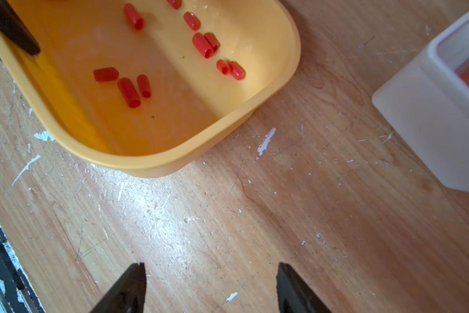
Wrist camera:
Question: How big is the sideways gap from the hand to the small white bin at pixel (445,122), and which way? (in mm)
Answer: 144 to the right

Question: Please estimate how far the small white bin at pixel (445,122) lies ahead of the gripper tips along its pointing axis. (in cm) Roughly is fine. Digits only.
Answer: 6

